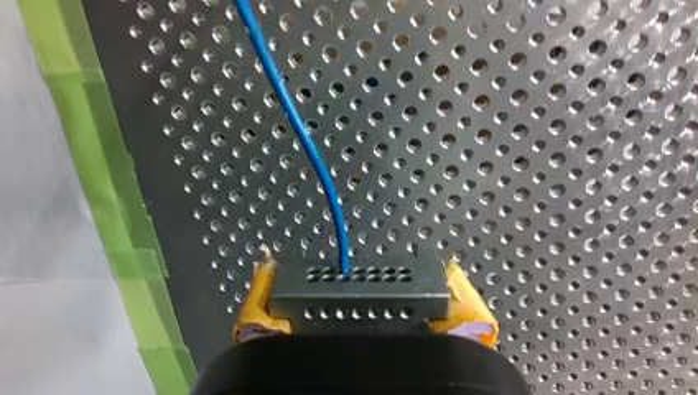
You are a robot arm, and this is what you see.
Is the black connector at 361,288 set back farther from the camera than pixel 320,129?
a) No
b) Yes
a
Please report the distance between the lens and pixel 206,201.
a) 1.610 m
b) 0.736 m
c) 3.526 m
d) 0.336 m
d
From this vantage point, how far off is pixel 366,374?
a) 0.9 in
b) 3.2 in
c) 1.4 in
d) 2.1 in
b
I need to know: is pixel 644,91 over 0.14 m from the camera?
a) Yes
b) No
a
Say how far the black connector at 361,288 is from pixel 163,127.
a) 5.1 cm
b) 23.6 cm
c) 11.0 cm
b
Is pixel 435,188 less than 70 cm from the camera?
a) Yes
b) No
a
